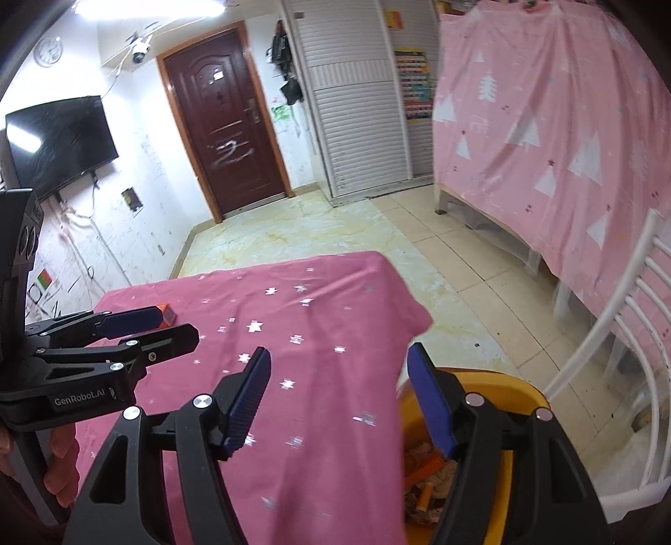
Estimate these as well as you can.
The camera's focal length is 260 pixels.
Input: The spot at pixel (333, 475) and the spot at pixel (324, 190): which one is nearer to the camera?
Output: The spot at pixel (333, 475).
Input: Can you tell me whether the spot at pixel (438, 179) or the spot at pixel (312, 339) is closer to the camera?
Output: The spot at pixel (312, 339).
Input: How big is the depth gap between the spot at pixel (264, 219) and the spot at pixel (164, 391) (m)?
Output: 2.14 m.
